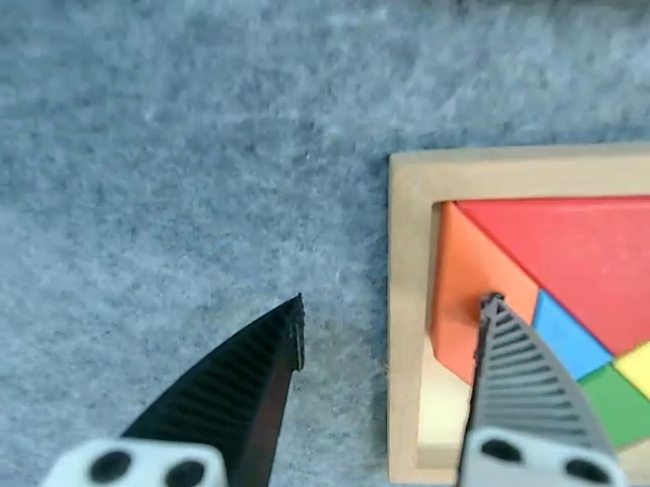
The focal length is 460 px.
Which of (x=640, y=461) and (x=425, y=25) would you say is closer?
(x=425, y=25)

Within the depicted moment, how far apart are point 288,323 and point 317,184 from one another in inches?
1.41

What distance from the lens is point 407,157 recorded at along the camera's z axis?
0.326 ft

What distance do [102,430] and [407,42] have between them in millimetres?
159

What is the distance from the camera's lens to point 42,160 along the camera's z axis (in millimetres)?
109

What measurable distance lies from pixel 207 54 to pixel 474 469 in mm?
90

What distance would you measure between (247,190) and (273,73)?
2.8 centimetres

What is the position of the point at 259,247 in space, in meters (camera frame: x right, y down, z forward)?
(-0.017, 0.000, 0.118)

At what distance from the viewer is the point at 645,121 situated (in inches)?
3.79

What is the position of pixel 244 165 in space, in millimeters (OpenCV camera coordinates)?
(-19, -19, 107)

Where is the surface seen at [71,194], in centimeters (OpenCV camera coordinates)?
(-6.2, -1.3, 11.3)

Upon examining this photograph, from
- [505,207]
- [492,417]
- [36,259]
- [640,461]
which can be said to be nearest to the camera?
[492,417]

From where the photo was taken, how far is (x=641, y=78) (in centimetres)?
9.2

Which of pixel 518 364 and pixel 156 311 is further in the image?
pixel 156 311

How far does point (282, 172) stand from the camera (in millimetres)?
107

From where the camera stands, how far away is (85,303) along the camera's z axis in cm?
13.1

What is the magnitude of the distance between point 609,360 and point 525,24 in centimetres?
9.1

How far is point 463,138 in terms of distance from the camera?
0.329 ft

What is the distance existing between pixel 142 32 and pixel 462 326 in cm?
10.2

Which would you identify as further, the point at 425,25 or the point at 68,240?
the point at 68,240

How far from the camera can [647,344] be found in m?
0.121

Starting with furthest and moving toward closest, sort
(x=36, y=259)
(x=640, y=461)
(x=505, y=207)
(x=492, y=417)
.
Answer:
(x=640, y=461) → (x=36, y=259) → (x=505, y=207) → (x=492, y=417)

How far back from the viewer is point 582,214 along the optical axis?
0.102m
